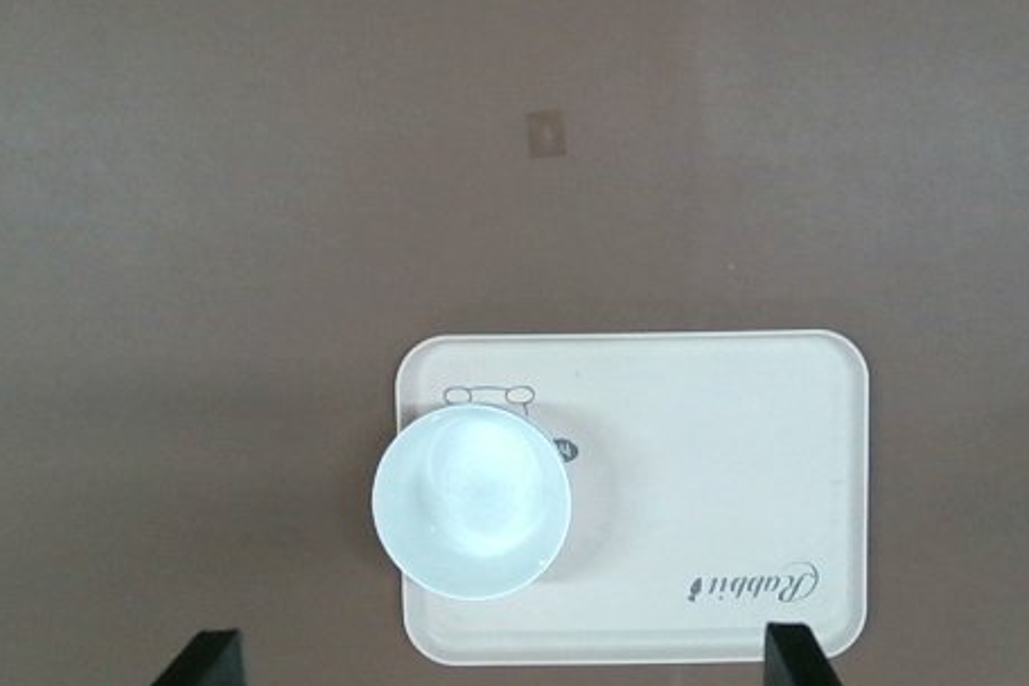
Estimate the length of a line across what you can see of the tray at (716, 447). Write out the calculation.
Real size ≈ 22.0 cm
Edge pixels: (630, 336), (636, 663)
Size in pixels = sqrt((636 - 630)^2 + (663 - 336)^2) = 327 px
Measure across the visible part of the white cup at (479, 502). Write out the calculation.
Real size ≈ 11.9 cm
Edge pixels: (373, 502), (569, 502)
Size in pixels = 569 - 373 = 196 px
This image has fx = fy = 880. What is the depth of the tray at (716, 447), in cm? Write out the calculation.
Distance = focal length * real size / size in pixels = 880 * 22.0 / 327 = 59.2 cm
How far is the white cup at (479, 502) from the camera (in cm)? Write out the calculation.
Distance = focal length * real size / size in pixels = 880 * 11.9 / 196 = 53.4 cm
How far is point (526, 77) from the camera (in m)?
0.56
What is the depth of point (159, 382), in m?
0.58
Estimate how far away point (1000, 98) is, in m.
0.56
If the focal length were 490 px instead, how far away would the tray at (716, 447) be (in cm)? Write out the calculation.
Distance = focal length * real size / size in pixels = 490 * 22.0 / 327 = 33.0 cm
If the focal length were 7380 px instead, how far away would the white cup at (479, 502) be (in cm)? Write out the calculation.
Distance = focal length * real size / size in pixels = 7380 * 11.9 / 196 = 448.1 cm
